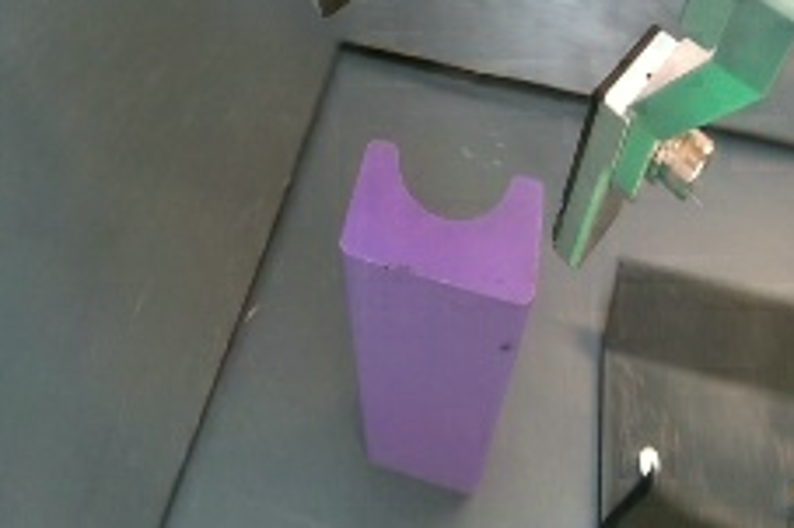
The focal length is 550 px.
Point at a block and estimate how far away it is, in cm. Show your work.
Location: (438, 305)
Opposite edges: (347, 297), (520, 341)
Size in the image = sqrt((520 - 347)**2 + (341 - 297)**2) = 179 px
True size ~ 5.7 cm
Depth = focal length * true size / size in the image = 550 * 5.7 / 179 = 17.5 cm
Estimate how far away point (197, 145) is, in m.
0.311
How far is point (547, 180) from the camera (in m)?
0.370
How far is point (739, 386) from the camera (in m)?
0.297
